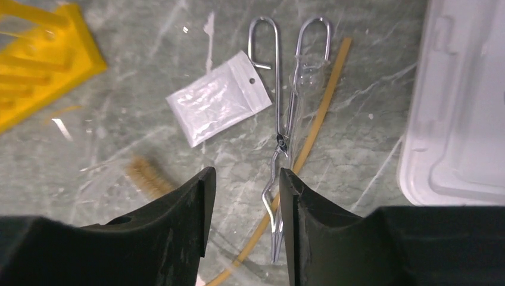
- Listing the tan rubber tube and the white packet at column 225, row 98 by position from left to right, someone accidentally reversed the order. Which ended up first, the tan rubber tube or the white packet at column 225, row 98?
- The tan rubber tube.
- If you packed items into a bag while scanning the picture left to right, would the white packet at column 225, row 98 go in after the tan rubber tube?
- No.
